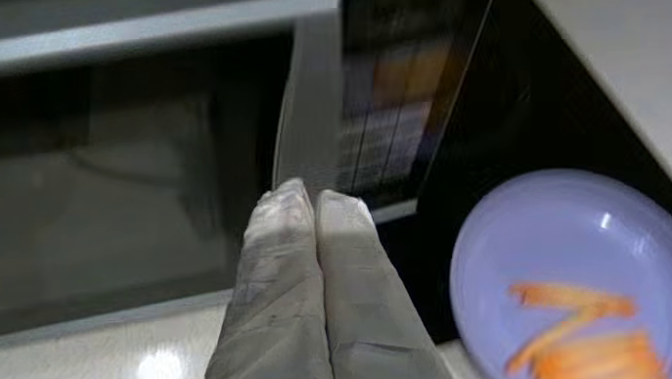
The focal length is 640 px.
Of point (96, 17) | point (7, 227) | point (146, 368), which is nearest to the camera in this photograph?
point (96, 17)

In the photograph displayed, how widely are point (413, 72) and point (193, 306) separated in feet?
0.794

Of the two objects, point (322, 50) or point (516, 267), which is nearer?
point (322, 50)

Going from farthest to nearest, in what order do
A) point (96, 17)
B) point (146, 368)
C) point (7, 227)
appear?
point (146, 368), point (7, 227), point (96, 17)

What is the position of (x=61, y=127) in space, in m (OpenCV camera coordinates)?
(-0.129, -0.029, 0.290)

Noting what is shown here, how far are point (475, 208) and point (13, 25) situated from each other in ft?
1.160

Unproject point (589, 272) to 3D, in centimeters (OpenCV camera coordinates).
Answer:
(19.6, 6.6, 51.9)

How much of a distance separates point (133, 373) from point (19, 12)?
29.2 centimetres

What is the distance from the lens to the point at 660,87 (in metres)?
0.671

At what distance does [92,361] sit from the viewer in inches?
17.94

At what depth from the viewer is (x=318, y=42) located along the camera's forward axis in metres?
0.290

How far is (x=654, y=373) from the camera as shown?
0.481m

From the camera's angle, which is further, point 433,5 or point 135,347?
point 135,347

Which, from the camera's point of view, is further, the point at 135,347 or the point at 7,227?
the point at 135,347

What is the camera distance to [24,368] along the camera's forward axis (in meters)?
0.448

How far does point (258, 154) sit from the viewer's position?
1.163 ft

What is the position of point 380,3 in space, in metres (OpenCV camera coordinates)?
(0.021, -0.093, 0.336)

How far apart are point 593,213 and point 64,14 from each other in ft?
1.419

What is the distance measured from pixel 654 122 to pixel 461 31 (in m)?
0.351

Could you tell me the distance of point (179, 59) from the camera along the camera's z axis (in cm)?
27.8

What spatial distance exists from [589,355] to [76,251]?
36.8cm

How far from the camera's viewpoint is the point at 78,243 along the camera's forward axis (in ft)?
1.238

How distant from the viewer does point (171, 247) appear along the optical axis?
415mm
